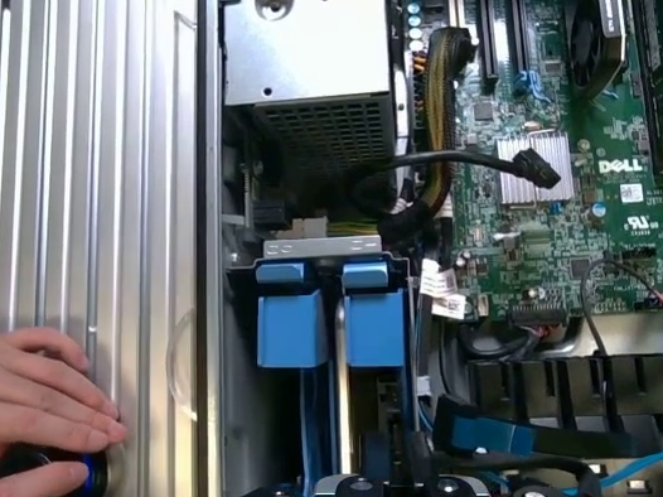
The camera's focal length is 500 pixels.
estimated depth of the disk at (373, 321) (meters):
0.178
nearest pick (the point at (242, 445), the point at (68, 324)):
point at (242, 445)
depth of the point at (122, 5) (meters):
0.403
camera depth of the point at (138, 372) (meters):
0.357
the point at (242, 445) to the disk at (373, 321) dist (meters):
0.074
distance camera to the point at (80, 105) (meters):
0.397
range the point at (80, 105) to the point at (138, 372) (meters):
0.212
viewer distance to the point at (150, 343) (meters):
0.359
